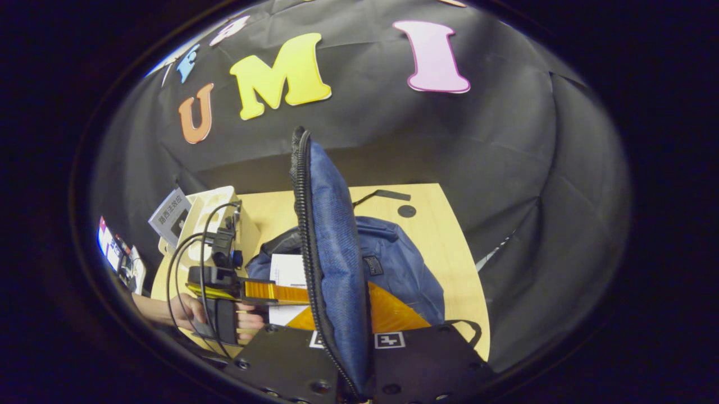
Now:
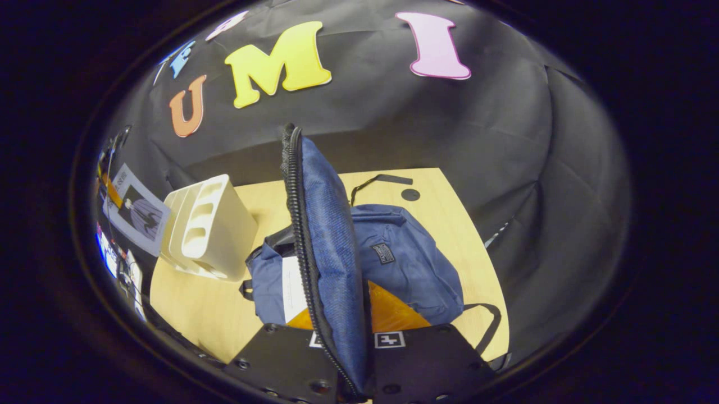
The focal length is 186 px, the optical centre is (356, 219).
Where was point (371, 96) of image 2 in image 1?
[370, 112]
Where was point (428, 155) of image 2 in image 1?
[427, 170]
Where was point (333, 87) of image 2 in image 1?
[333, 103]
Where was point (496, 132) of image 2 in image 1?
[497, 147]
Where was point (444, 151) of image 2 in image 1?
[443, 167]
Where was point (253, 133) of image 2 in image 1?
[258, 145]
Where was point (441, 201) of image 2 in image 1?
[437, 218]
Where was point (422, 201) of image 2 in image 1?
[417, 218]
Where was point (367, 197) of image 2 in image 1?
[364, 212]
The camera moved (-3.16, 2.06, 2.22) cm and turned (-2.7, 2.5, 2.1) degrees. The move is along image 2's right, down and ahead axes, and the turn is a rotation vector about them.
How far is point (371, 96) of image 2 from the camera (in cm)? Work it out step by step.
In image 1: (370, 112)
Lens distortion: too large to triangulate
Depth by eye ≈ 40.1 cm
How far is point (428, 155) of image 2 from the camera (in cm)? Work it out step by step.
In image 1: (427, 170)
Lens distortion: too large to triangulate
Depth by eye ≈ 53.3 cm
